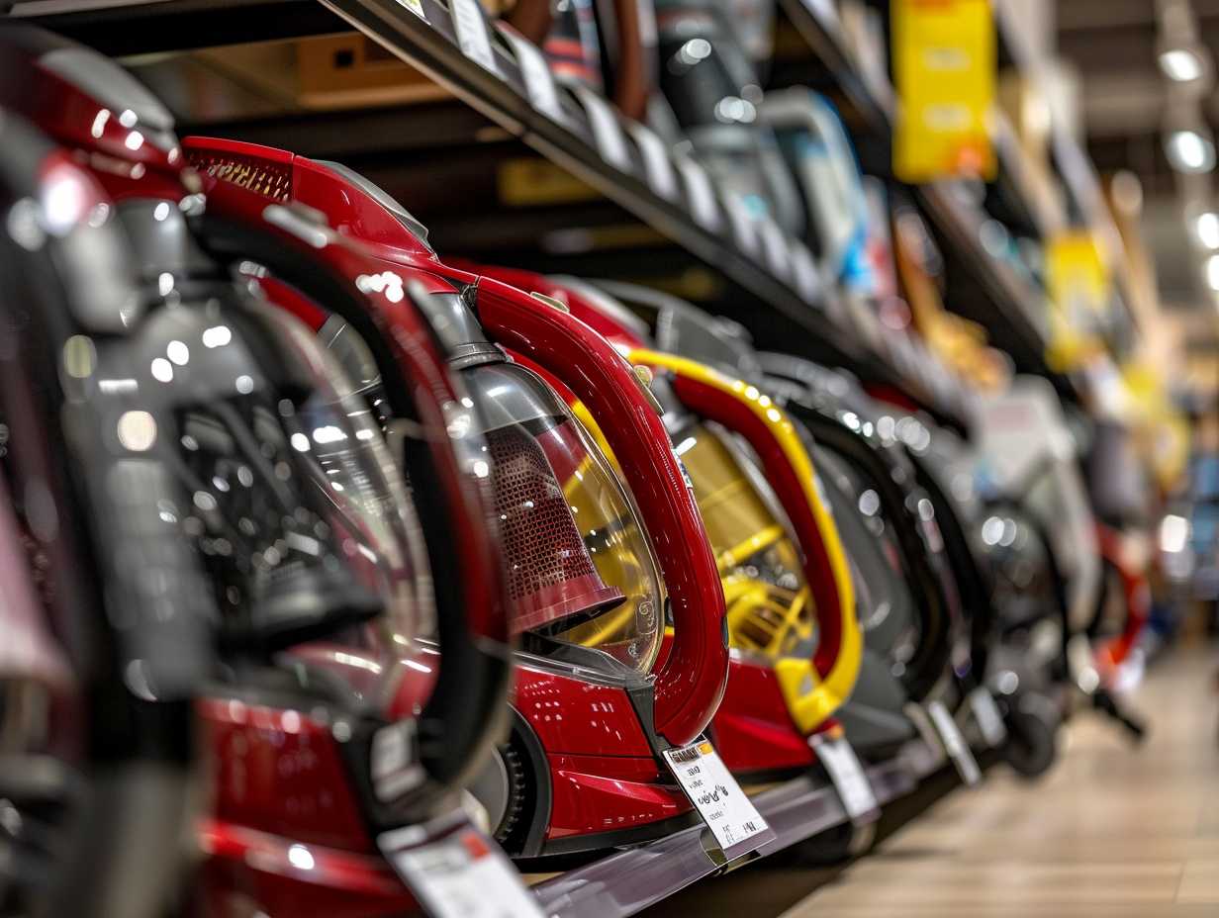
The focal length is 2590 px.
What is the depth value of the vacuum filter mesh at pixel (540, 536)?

1.280 m

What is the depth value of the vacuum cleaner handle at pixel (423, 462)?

1.012 m

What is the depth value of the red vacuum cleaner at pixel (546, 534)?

1.282 m

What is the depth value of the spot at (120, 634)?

0.890 m

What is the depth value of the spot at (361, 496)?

1.094 m

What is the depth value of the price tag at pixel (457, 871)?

1.028 m

